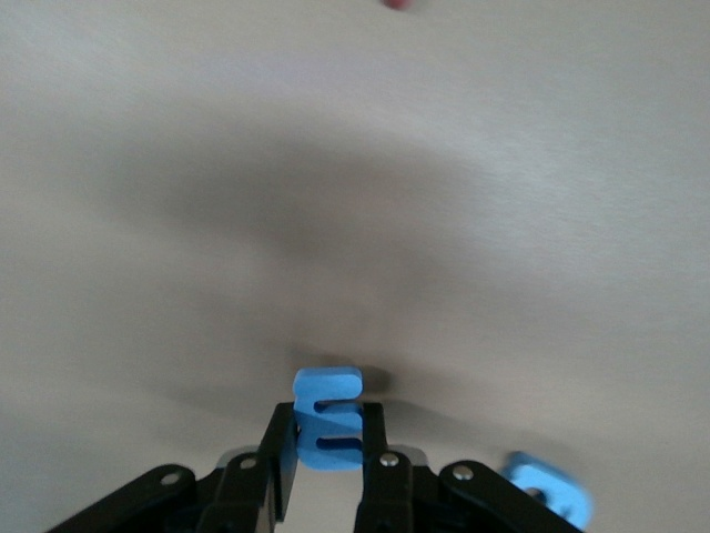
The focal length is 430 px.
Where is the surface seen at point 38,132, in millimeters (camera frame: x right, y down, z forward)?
(-112, -48, 149)

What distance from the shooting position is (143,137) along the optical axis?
5.79 inches

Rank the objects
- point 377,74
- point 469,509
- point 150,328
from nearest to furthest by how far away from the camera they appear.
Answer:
point 469,509 < point 377,74 < point 150,328

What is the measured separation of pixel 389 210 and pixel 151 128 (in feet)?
0.284

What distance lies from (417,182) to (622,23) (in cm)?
7.8

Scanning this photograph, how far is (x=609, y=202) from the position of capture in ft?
0.459

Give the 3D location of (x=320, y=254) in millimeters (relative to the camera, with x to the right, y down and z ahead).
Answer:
(-13, -5, 150)

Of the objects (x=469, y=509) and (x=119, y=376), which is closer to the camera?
(x=469, y=509)

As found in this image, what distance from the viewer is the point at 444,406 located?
15.7 centimetres

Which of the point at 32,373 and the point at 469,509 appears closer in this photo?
the point at 469,509

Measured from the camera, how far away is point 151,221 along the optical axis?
152mm

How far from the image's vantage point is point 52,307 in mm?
161

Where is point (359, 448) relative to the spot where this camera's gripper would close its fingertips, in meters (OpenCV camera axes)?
(0.012, 0.004, -0.011)

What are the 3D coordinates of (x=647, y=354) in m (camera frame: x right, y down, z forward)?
(0.101, 0.030, 0.148)

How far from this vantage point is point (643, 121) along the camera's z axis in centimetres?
13.4

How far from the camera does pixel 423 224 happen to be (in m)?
0.146

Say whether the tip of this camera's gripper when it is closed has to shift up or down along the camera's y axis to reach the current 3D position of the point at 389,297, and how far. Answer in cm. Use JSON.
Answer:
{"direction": "up", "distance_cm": 5.0}

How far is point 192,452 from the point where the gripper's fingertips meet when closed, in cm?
5.6

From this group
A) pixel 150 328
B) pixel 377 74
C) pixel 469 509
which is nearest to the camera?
pixel 469 509

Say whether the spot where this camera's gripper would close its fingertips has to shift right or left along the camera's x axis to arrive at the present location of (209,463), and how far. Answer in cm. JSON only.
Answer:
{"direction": "left", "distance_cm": 4.8}

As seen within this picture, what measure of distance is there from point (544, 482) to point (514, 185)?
0.107 meters

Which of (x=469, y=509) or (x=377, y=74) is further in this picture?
(x=377, y=74)

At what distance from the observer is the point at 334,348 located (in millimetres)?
156

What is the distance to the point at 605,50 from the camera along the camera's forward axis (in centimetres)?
13.2

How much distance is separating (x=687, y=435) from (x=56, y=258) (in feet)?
0.784

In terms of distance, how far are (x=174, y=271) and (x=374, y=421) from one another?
0.088 metres

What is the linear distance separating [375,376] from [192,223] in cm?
8.6
